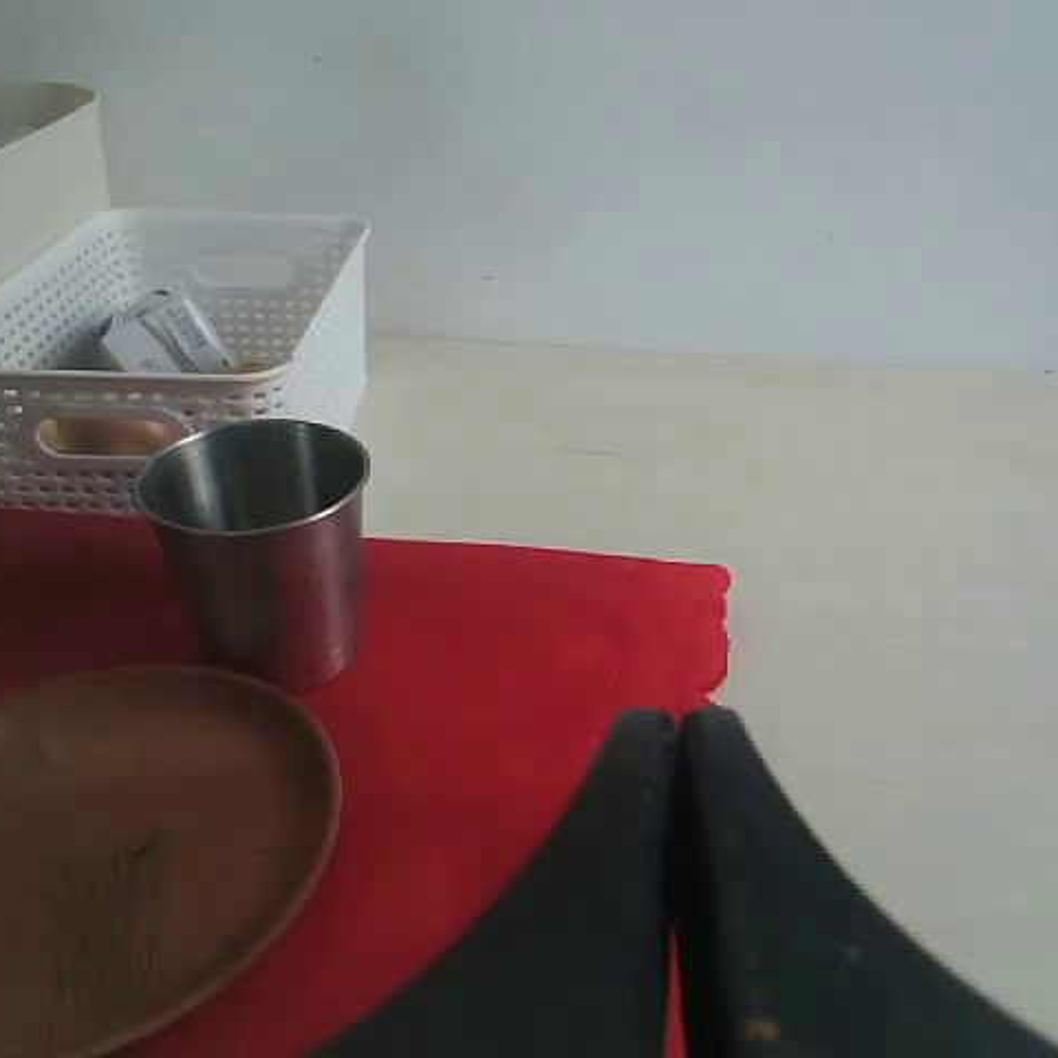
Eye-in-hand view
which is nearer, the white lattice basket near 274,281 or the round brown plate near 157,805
The round brown plate is the nearer one.
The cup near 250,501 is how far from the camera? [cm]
Roughly 41 centimeters from the viewpoint.
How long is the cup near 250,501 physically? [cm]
9 centimeters or so.
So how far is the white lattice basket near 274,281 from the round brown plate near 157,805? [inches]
roughly 14 inches
